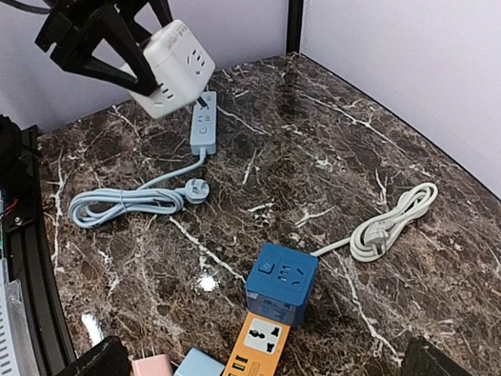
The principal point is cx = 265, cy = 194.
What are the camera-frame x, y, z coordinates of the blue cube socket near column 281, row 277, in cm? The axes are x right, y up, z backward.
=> [1.6, -8.0, -30.8]
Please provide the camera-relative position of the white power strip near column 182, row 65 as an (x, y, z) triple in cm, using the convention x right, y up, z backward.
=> [-6.3, 9.8, -22.9]
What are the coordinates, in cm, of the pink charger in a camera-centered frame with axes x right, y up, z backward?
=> [-11.8, -18.6, -29.4]
